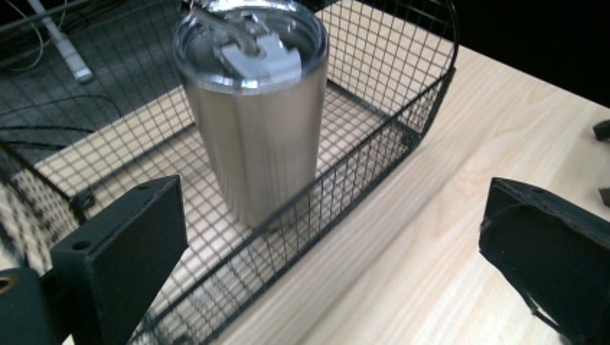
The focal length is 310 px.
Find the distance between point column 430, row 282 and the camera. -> Somewhere near 26.5 cm.
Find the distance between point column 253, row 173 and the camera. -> Somewhere near 21.2 cm.
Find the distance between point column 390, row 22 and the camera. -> Somewhere near 52.4 cm.
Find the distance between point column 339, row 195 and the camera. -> Somewhere near 31.6 cm.
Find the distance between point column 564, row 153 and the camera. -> Somewhere near 34.8 cm.
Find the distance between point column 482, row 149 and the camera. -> Somewhere near 35.3 cm.
